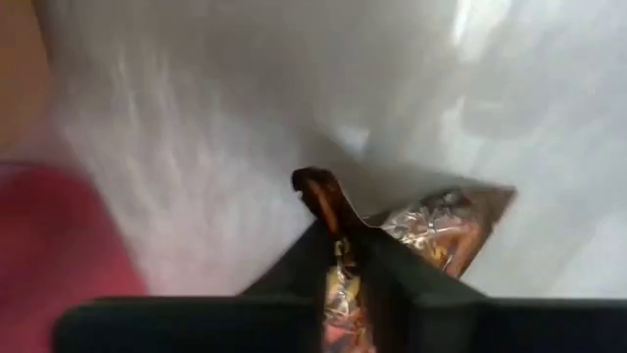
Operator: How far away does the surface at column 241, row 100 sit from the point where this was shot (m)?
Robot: 0.086
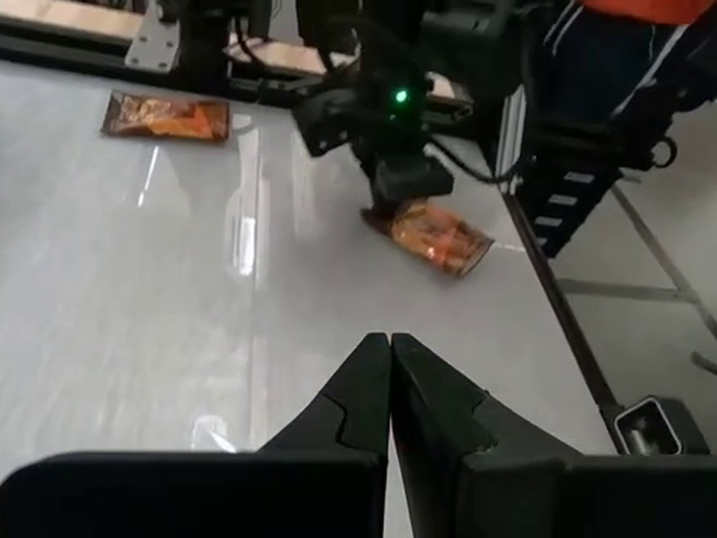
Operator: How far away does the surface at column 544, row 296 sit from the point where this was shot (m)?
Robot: 0.475
